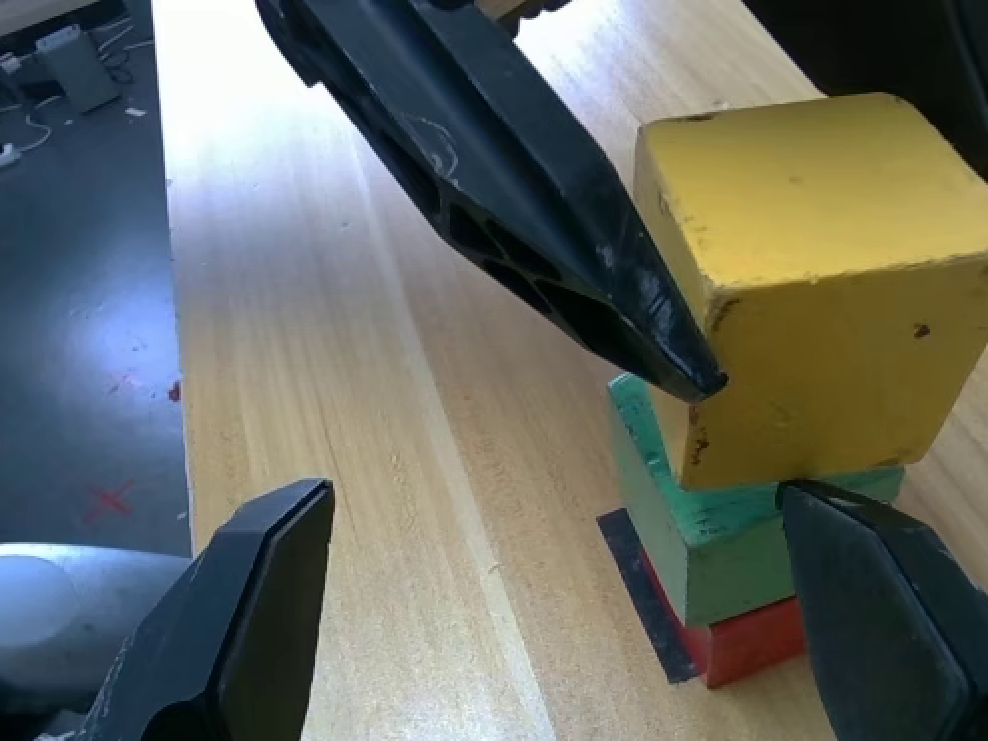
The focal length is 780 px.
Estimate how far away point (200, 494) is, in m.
0.266
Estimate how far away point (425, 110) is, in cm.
9.6
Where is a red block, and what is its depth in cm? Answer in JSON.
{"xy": [743, 646], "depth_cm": 18.1}
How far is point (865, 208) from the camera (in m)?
0.097
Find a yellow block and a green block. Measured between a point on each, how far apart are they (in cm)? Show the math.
Yellow block: pixel (845, 259), depth ≈ 9.2 cm
Green block: pixel (712, 542), depth ≈ 13.5 cm
Offset in the image plane ≈ 3.7 cm
Depth offset = 13.5 - 9.2 = 4.3 cm
Straight-line distance = √(offset in the image plane² + depth offset²) = √(3.7² + 4.3²) = 5.7 cm
